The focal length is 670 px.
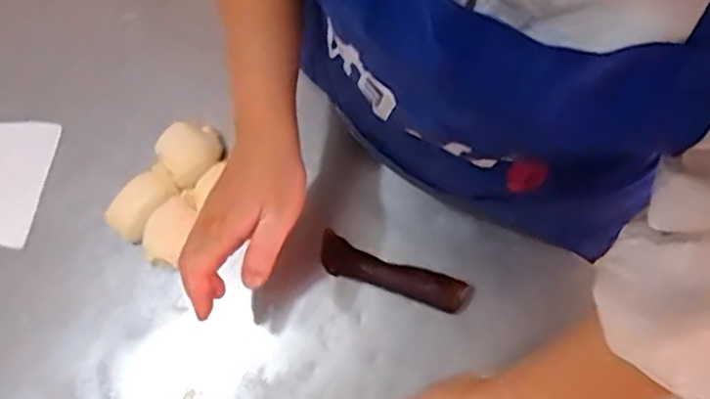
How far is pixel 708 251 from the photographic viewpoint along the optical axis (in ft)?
1.224

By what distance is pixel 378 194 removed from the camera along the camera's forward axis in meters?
0.654

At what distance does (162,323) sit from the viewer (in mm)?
628

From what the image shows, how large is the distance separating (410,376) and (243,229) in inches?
8.35

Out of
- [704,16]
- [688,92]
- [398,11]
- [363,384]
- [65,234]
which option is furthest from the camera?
[65,234]

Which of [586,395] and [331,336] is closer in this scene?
[586,395]

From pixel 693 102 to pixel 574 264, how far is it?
0.392 m

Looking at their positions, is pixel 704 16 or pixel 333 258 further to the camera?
pixel 333 258

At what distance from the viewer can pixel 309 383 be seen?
60.3 centimetres

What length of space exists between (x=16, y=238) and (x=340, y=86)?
0.371 metres

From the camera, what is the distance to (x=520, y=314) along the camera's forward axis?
62.0cm

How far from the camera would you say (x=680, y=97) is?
26.0cm

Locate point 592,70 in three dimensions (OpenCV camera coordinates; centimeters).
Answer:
(8.7, -4.7, 24.5)

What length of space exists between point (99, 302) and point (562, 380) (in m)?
0.424

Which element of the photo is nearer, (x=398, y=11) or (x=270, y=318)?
(x=398, y=11)

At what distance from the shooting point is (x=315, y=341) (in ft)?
2.007

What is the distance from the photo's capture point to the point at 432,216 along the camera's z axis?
64.1 centimetres

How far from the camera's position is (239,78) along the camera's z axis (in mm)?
508

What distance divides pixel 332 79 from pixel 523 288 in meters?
0.266

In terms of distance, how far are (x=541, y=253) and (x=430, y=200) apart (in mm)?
115

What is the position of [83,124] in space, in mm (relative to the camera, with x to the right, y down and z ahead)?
(-282, -78, 693)

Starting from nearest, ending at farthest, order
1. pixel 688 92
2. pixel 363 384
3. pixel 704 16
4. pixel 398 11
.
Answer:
pixel 704 16
pixel 688 92
pixel 398 11
pixel 363 384

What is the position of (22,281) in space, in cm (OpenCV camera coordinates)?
(-32.3, 7.9, 64.9)
